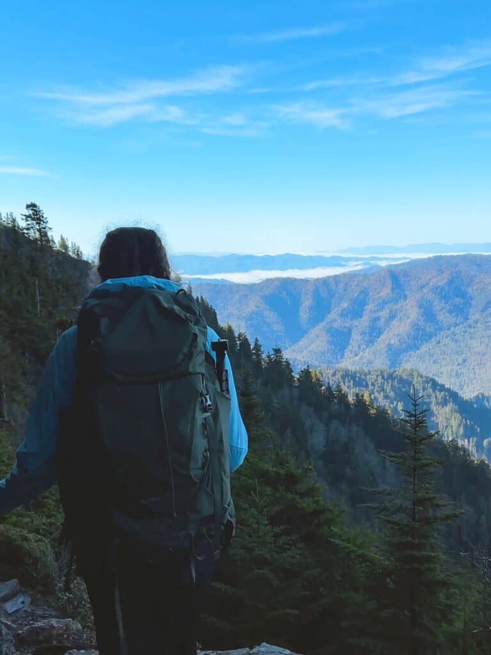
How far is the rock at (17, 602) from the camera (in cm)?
497.3
